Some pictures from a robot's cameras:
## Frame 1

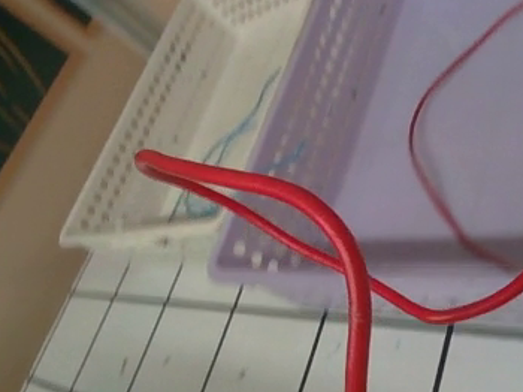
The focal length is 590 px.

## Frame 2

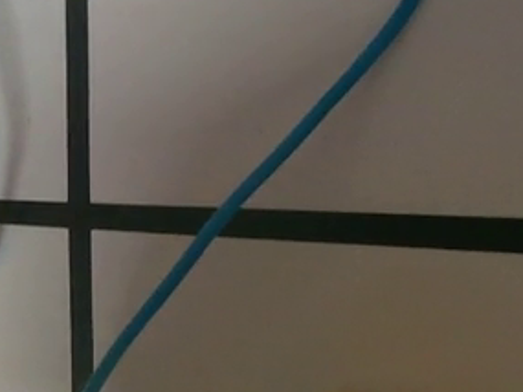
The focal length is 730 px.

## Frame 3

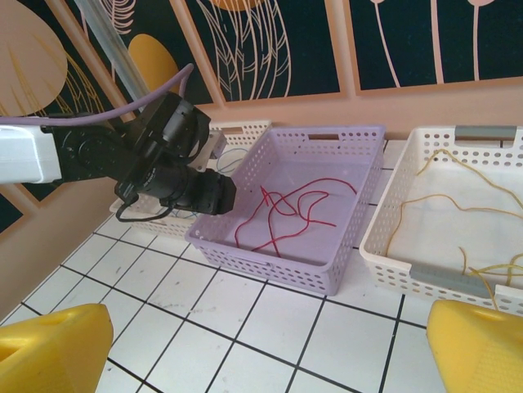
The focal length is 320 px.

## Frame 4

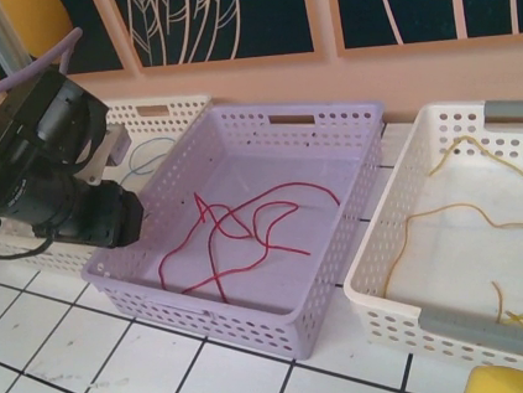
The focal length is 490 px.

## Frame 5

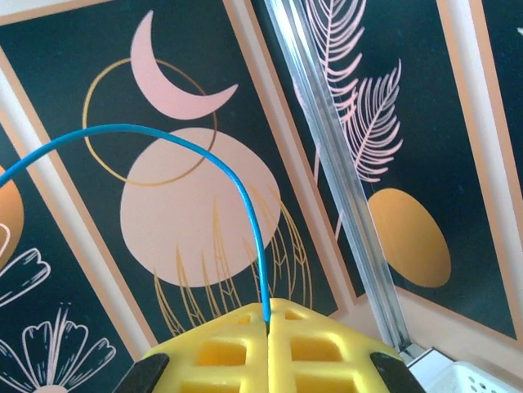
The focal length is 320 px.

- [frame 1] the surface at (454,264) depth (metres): 0.340
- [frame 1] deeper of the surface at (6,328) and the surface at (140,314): surface at (6,328)
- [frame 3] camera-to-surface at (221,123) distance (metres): 0.831
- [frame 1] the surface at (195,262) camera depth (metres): 0.538
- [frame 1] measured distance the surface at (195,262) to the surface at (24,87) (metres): 0.388
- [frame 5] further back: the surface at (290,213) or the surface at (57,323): surface at (290,213)
